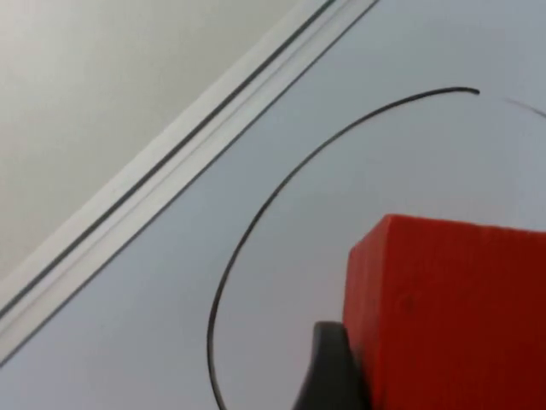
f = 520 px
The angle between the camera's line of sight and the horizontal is 75°.
